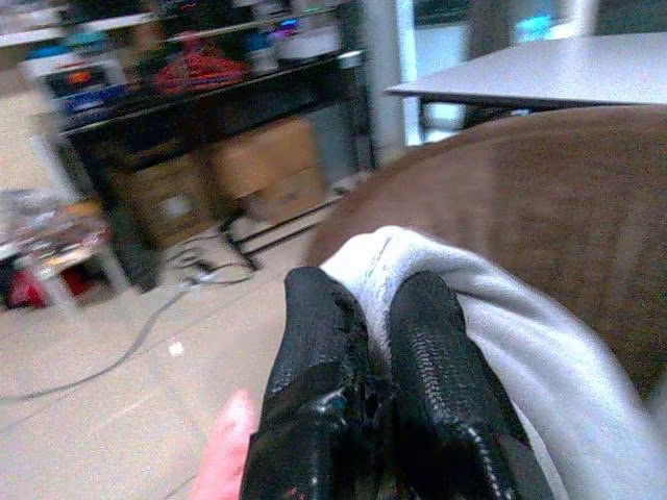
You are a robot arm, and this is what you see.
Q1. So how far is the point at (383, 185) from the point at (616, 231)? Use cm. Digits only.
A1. 33.2

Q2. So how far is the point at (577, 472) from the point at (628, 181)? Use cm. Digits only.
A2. 58.9

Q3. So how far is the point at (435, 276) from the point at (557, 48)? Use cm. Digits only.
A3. 127.6

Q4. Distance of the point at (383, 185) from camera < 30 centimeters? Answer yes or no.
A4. no

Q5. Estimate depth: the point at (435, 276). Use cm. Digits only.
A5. 8.5

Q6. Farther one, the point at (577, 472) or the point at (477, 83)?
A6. point at (477, 83)

